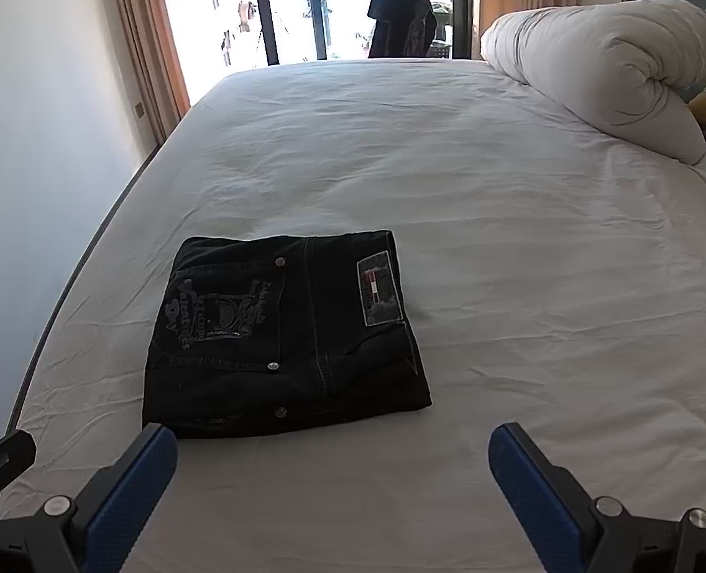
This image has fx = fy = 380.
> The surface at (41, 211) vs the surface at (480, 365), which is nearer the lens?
the surface at (480, 365)
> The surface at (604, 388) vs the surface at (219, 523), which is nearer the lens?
the surface at (219, 523)
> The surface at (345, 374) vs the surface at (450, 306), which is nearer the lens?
the surface at (345, 374)
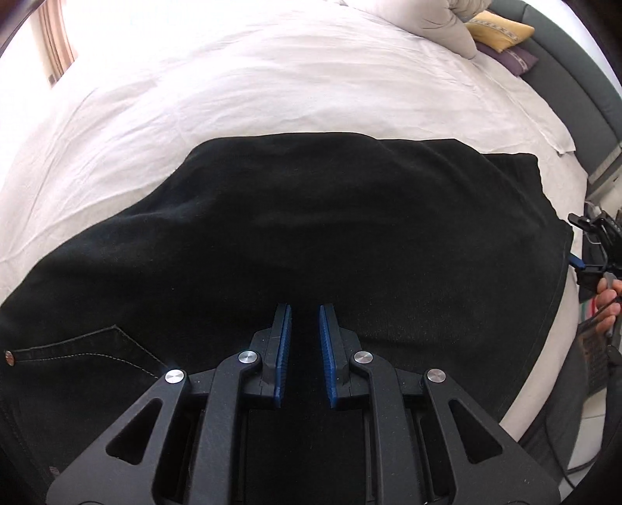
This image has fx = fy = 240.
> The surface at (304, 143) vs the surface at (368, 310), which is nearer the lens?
the surface at (368, 310)
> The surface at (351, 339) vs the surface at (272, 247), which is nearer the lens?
the surface at (351, 339)
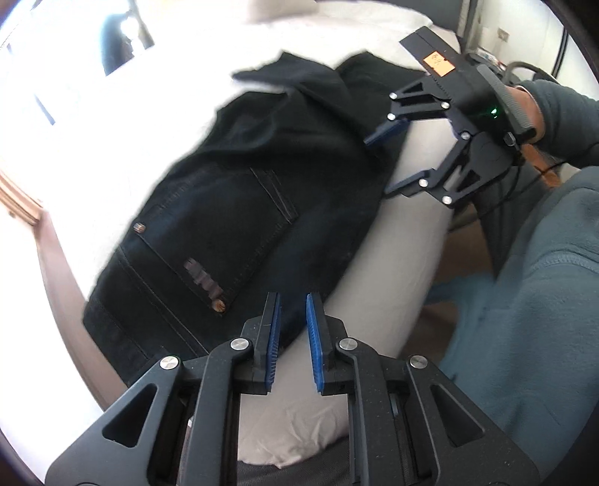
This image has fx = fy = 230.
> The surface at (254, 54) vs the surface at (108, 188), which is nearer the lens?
the surface at (108, 188)
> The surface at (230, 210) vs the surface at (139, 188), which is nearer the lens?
the surface at (230, 210)
